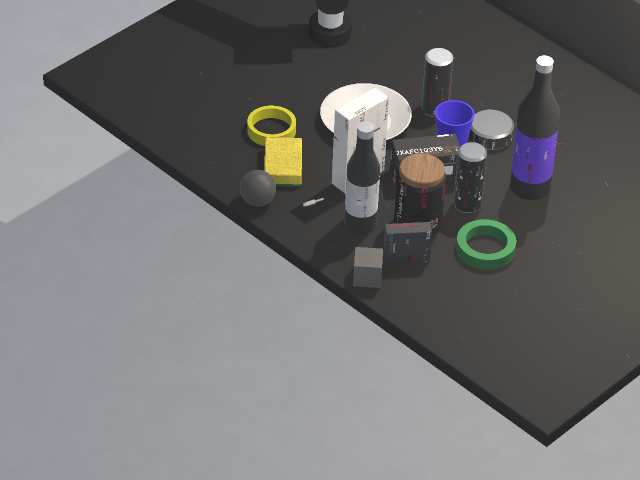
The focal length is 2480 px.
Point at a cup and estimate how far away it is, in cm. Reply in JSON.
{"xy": [454, 119], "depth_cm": 470.9}
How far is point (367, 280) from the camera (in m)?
4.419
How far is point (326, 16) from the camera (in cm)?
489.6
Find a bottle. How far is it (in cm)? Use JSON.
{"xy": [362, 183], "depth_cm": 444.8}
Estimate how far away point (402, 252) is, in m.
4.461
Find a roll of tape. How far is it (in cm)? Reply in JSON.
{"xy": [270, 113], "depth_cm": 475.4}
